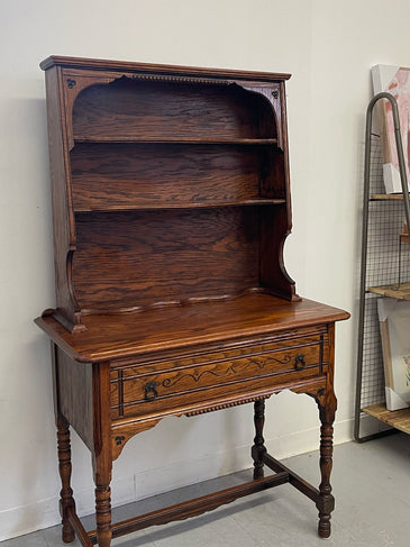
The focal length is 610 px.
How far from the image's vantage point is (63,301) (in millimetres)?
2076

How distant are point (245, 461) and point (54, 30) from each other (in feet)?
6.36

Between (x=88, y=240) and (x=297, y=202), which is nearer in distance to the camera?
(x=88, y=240)

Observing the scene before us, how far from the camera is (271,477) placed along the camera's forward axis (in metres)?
2.42

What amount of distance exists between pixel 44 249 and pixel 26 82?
1.91 ft

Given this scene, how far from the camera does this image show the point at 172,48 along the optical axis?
2304mm

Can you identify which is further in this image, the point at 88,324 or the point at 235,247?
the point at 235,247

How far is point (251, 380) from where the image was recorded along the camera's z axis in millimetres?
2049

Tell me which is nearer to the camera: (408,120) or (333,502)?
(333,502)

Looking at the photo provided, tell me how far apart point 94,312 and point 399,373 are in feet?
5.39

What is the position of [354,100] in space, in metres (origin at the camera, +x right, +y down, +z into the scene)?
(0.69, -0.80, 2.78)

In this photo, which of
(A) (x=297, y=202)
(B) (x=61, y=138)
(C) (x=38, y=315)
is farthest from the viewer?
(A) (x=297, y=202)

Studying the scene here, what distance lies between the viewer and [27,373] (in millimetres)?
2219

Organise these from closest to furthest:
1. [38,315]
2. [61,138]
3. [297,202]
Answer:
1. [61,138]
2. [38,315]
3. [297,202]

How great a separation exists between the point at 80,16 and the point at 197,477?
74.7 inches

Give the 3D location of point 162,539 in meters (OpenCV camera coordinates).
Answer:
(-0.16, 0.98, 2.28)

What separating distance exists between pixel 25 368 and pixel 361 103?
188cm

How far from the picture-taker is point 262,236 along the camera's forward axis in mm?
2482

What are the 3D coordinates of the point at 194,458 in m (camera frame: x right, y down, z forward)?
(-0.04, 0.78, 2.61)

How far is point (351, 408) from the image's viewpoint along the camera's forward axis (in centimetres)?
307

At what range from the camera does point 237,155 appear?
94.3 inches

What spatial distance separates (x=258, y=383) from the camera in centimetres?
207

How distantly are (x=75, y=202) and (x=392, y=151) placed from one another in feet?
4.90
